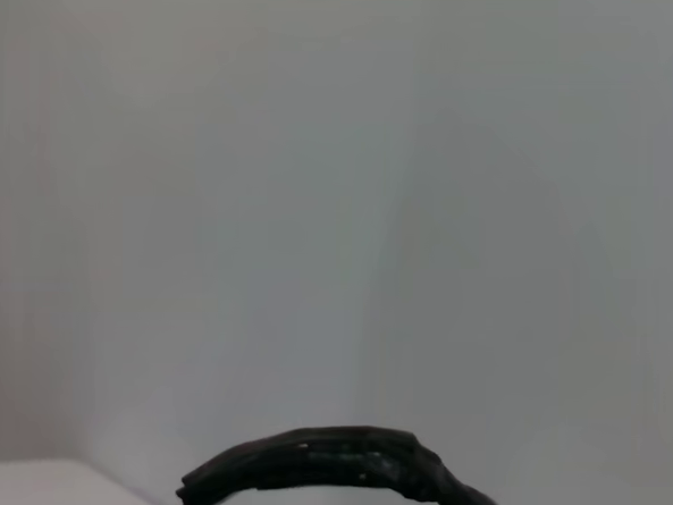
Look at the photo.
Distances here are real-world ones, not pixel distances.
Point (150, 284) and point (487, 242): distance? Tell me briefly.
17.3 inches or so.
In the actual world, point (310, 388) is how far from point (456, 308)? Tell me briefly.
They're about 6.6 inches apart.
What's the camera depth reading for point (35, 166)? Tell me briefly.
About 40.0 inches.
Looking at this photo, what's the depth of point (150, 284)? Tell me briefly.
About 31.4 inches from the camera.
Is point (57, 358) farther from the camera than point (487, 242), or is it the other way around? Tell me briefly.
Point (57, 358) is the farther one.
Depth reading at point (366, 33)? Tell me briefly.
The depth is 23.7 inches.
